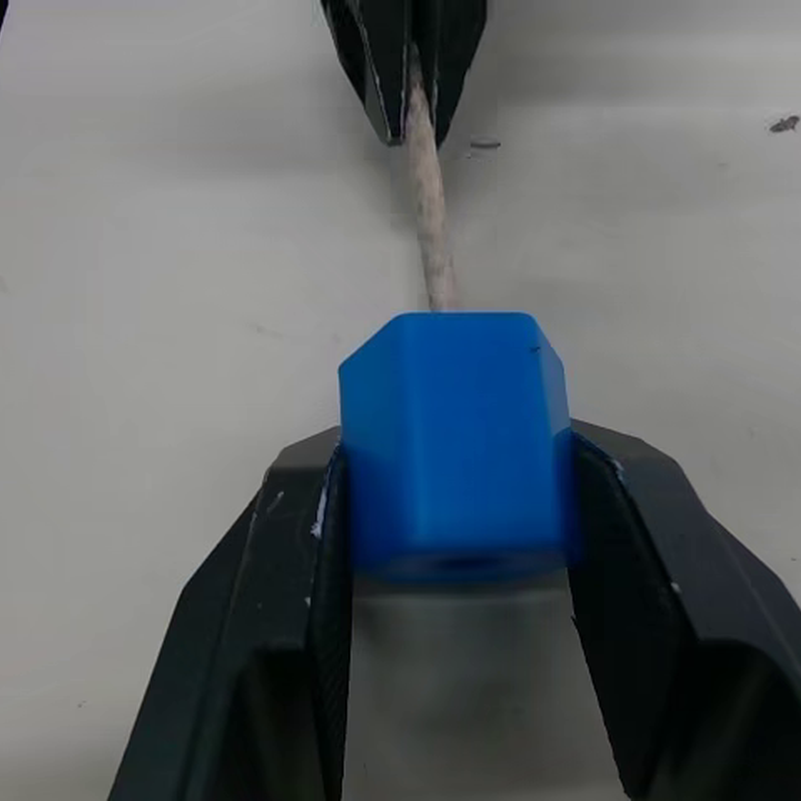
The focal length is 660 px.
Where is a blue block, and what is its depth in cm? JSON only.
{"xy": [454, 401], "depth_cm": 7.4}
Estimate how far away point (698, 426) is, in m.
0.101
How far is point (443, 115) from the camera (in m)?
0.106
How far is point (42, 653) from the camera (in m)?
0.088
